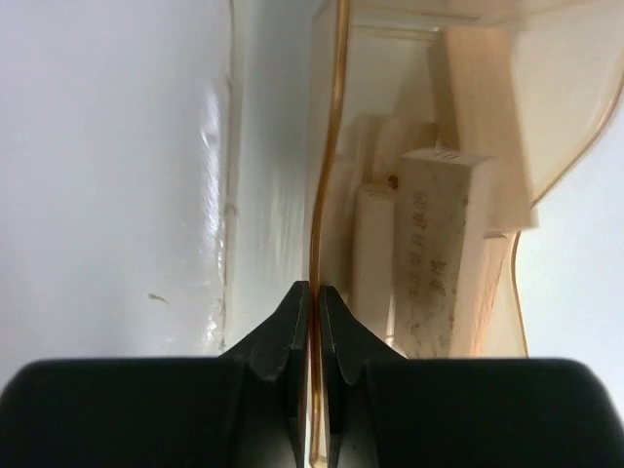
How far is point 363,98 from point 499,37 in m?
0.052

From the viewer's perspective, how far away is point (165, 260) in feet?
0.722

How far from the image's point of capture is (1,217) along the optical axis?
221 millimetres

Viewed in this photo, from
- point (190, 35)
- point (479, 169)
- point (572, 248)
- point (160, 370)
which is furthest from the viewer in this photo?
point (572, 248)

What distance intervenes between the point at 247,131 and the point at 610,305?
21.1cm

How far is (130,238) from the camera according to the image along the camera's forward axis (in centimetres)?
21.6

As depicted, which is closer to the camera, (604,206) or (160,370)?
(160,370)

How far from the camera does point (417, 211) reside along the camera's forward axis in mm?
116

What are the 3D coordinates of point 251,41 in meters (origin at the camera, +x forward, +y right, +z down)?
(0.168, -0.030, -0.087)

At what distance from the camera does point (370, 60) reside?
0.479ft

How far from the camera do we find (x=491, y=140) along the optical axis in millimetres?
128

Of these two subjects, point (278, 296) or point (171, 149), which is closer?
point (171, 149)

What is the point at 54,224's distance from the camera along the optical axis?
21.9cm

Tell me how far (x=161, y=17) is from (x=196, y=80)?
0.029m

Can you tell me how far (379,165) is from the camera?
0.144 metres

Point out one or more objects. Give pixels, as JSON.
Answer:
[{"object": "translucent orange plastic tray", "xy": [336, 117]}]

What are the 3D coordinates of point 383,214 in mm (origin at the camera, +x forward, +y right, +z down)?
(125, 21, -8)

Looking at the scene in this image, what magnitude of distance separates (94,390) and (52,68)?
20.8 centimetres
